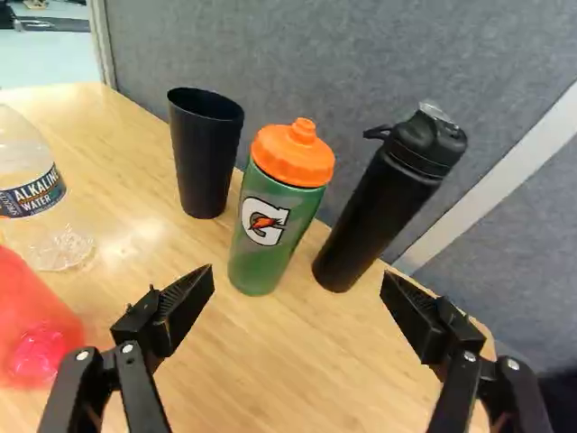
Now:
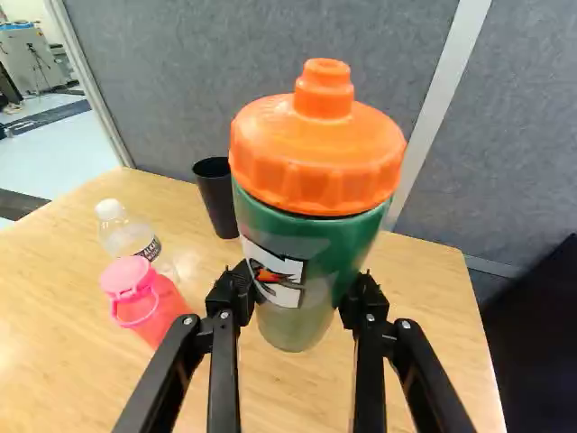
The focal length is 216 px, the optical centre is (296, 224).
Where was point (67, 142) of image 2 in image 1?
[77, 56]
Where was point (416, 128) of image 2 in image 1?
[512, 153]
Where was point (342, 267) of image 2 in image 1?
on the gripper
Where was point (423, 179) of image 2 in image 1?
[483, 226]
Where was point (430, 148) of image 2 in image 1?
[516, 188]
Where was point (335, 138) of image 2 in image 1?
moved
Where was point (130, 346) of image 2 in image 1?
out of view
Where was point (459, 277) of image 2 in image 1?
hidden
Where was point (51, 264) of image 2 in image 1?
out of view
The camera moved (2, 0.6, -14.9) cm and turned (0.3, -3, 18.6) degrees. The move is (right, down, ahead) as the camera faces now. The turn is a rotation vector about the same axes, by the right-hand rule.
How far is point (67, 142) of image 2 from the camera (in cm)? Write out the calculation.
In image 1: (77, 56)
Lens distortion: too large to triangulate
Depth ≈ 283.6 cm
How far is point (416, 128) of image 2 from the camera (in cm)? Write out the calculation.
In image 1: (512, 153)
Lens distortion: small
With the camera's turn undone = (512, 153) rotated by (-0.3, 3, -18.6) degrees = (499, 80)
Shift in x = 499 - 416 = 83 px
Pixels from centre = 499 - 296 = 203 px
Depth = (focal length × move right - pixels from centre × move ahead) / shift = (216 × 2 - 203 × (-14.9)) / 83 = (432 - (-3024.7)) / 83 = 3456.7 / 83 = 41.6 cm
